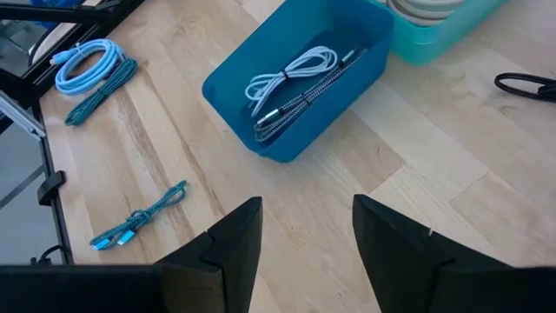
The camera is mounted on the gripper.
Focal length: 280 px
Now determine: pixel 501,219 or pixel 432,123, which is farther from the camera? pixel 432,123
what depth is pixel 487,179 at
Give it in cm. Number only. 25
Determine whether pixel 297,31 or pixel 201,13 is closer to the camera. pixel 297,31
